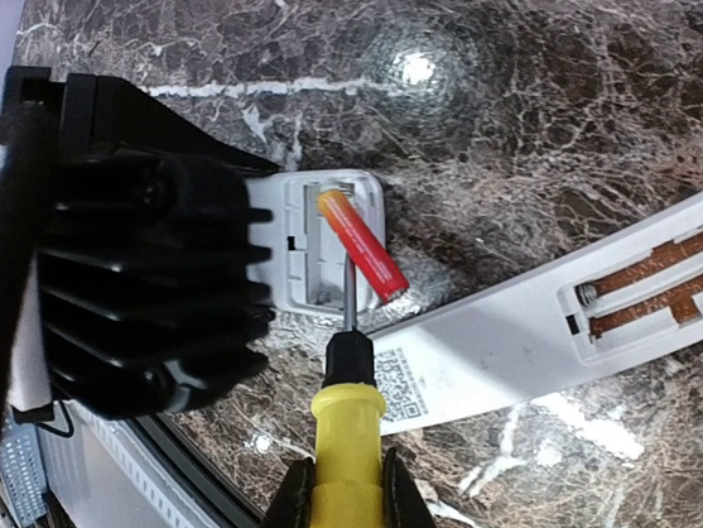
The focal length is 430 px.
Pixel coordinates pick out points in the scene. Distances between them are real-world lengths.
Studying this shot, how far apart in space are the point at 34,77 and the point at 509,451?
197 millimetres

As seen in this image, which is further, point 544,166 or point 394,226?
point 394,226

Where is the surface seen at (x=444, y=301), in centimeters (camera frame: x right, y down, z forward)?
(3.3, 1.3, 15.0)

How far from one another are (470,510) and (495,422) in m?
0.046

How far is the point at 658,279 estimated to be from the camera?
10.2cm

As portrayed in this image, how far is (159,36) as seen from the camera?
0.210m

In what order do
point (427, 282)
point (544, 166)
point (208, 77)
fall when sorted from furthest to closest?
point (208, 77)
point (427, 282)
point (544, 166)

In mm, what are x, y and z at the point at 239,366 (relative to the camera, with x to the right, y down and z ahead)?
(-15, 13, 54)

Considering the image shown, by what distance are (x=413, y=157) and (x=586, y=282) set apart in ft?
0.235

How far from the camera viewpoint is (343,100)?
15.7 centimetres

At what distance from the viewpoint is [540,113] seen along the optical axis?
0.121 m

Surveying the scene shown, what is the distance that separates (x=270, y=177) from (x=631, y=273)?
0.427 ft

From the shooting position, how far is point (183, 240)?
0.156ft

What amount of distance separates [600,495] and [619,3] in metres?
0.170

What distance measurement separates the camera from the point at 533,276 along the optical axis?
11.3 centimetres

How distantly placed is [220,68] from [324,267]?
0.111 meters

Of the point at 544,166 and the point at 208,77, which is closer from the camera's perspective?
the point at 544,166

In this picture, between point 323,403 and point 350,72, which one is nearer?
point 323,403

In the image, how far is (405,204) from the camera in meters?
0.152

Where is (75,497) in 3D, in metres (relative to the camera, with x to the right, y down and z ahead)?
(-0.391, 0.332, 0.466)

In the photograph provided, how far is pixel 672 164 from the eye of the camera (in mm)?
103

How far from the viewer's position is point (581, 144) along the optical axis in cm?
11.7

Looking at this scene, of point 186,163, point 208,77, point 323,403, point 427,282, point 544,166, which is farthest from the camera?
point 208,77
